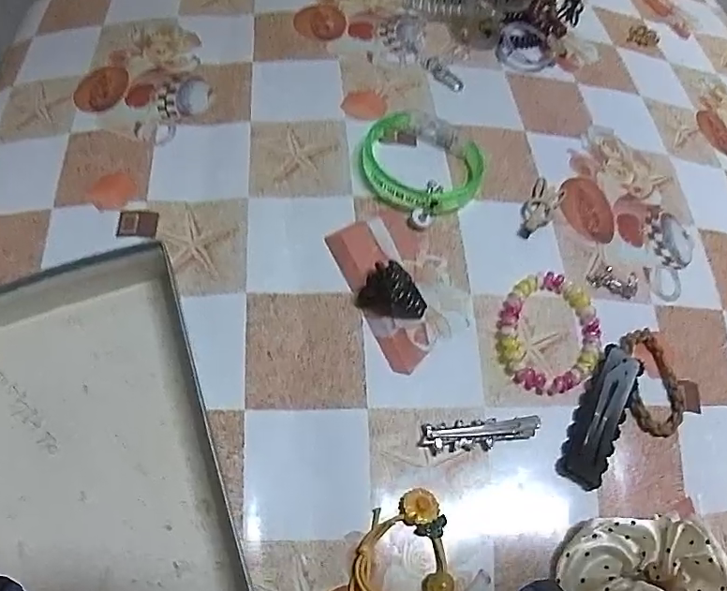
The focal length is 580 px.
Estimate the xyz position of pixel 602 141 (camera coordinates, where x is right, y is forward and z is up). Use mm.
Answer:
(184, 409, 123)

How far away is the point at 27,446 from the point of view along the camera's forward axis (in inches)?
10.16

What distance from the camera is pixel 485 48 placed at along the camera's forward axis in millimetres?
441

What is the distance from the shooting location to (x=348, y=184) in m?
0.360

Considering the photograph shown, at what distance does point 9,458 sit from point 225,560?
129mm

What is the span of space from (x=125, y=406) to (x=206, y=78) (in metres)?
0.251

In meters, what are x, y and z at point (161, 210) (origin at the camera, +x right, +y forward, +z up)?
(-0.121, 0.338, 0.056)

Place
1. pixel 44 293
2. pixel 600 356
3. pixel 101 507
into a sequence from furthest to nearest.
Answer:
pixel 600 356
pixel 44 293
pixel 101 507

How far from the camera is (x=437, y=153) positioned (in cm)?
38.0

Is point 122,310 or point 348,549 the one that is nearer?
point 348,549

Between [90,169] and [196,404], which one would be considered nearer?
[196,404]

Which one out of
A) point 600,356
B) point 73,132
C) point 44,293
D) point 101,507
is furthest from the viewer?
point 73,132

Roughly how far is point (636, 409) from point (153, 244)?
28.5 centimetres

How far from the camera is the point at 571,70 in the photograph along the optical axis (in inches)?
17.52

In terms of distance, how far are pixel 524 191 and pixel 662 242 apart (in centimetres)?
10.8

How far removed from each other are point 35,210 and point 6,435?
151 mm

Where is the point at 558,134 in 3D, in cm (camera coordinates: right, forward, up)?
(14.6, 40.4, 12.4)

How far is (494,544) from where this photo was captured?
0.889 feet

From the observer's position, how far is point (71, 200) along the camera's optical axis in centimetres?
33.5

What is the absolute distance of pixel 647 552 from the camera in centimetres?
25.6

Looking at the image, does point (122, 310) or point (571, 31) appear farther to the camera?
point (571, 31)

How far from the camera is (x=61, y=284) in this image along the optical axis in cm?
28.3

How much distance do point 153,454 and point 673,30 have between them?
2.052 ft
